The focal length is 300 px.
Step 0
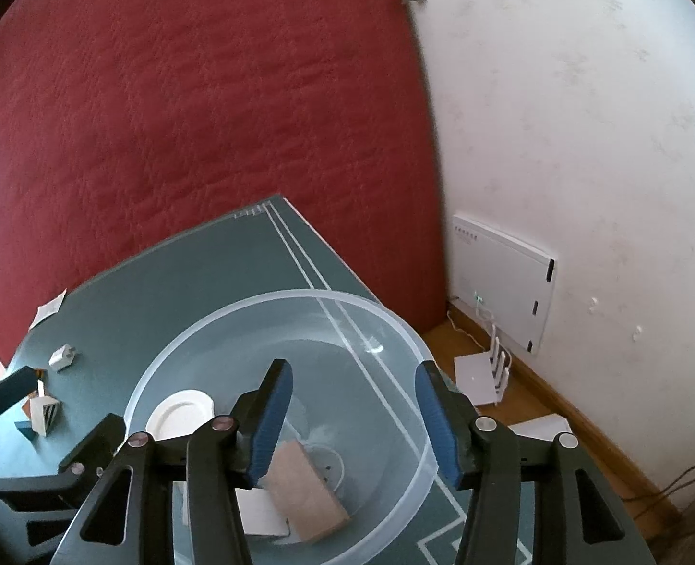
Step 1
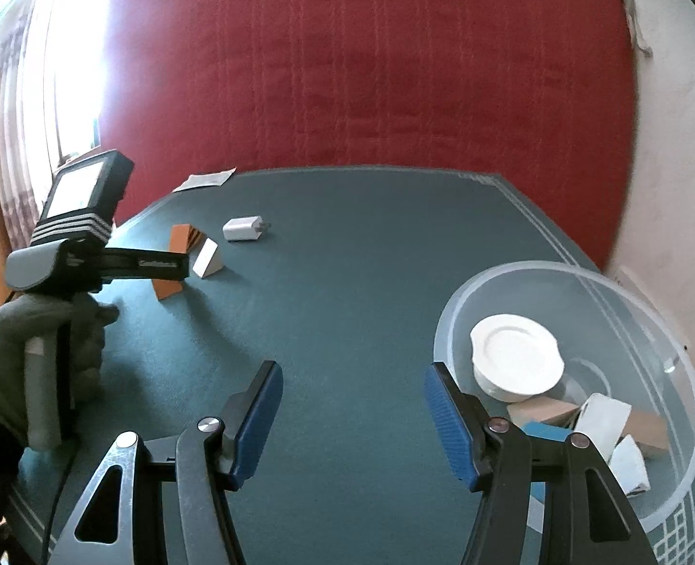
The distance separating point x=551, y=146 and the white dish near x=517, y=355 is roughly 66.3 centimetres.
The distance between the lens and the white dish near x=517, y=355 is 15.1 centimetres.
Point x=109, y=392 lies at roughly 16.2 centimetres from the camera.
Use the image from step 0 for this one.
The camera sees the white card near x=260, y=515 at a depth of 11.8 centimetres.
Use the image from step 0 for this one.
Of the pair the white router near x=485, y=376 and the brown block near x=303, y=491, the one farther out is the white router.
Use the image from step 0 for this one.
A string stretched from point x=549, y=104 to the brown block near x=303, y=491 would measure 67.0 centimetres.
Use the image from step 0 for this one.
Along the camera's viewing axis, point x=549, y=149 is 44.8 centimetres out.
